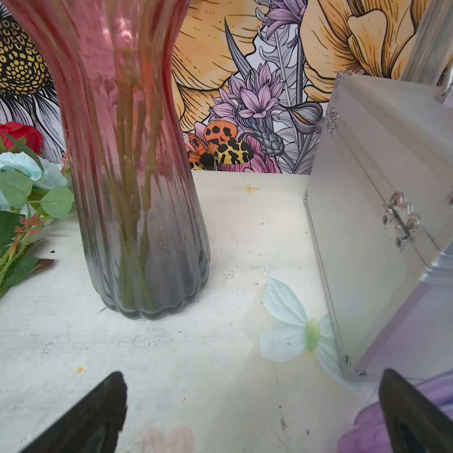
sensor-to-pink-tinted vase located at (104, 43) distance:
0.109 m
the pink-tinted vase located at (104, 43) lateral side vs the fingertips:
left
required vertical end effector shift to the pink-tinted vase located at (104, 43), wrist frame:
up 0.109 m
